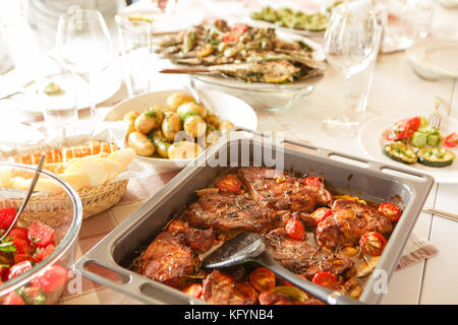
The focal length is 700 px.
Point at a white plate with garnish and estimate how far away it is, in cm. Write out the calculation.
Location: (66, 91)
Endpoints: (12, 99), (121, 83)
Size in pixels = sqrt((121 - 12)^2 + (99 - 83)^2) = 110 px
Physical size ≈ 20.1 cm
Distance from the camera = focal length * physical size / size in pixels = 700 * 20.1 / 110 = 127.9 cm
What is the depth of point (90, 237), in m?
0.96
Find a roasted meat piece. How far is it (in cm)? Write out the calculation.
Location: (283, 190)
Endpoints: (238, 176), (331, 203)
Size in pixels = sqrt((331 - 238)^2 + (203 - 176)^2) = 97 px
Physical size ≈ 13.7 cm
Distance from the camera = focal length * physical size / size in pixels = 700 * 13.7 / 97 = 98.9 cm
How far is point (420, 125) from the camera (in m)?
1.21
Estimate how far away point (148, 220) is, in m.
0.90
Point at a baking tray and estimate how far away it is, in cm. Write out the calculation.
Location: (203, 175)
Endpoints: (77, 263), (432, 178)
Size in pixels = sqrt((432 - 77)^2 + (263 - 178)^2) = 365 px
Physical size ≈ 49.1 cm
Distance from the camera = focal length * physical size / size in pixels = 700 * 49.1 / 365 = 94.2 cm
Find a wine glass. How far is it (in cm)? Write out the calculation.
Location: (83, 48)
Endpoints: (77, 6), (93, 134)
Size in pixels = sqrt((93 - 77)^2 + (134 - 6)^2) = 129 px
Physical size ≈ 22.0 cm
Distance from the camera = focal length * physical size / size in pixels = 700 * 22.0 / 129 = 119.4 cm
